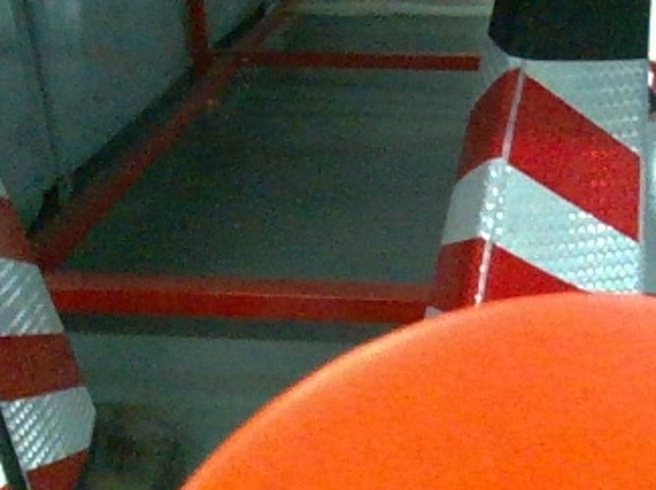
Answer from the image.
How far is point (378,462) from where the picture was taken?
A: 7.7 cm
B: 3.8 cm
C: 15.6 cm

A

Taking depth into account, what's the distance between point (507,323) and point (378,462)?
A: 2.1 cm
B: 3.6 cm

A

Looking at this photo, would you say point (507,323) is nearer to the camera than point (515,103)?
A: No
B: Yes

B

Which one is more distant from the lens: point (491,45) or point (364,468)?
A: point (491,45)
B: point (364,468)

A

